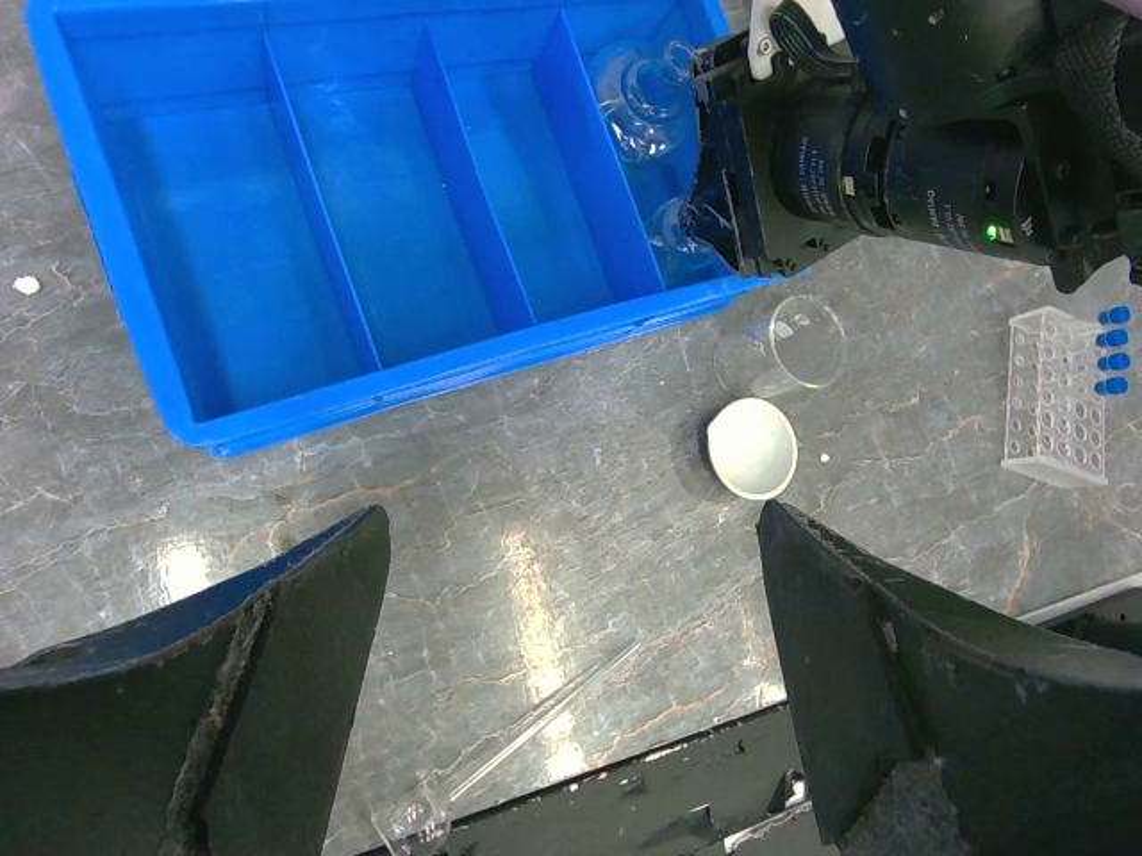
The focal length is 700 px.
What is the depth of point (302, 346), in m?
0.374
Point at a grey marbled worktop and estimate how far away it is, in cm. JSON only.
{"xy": [534, 587], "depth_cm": 40.4}
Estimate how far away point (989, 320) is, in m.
0.581
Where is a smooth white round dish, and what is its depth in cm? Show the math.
Location: (752, 446)
Endpoints: (717, 413), (787, 484)
Size in pixels = √((787 − 717)² + (484 − 413)²) = 100 px
True size ≈ 6.6 cm
Distance = focal length × true size ÷ size in pixels = 700 × 6.6 ÷ 100 = 46.2 cm
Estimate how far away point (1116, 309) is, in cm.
51.6
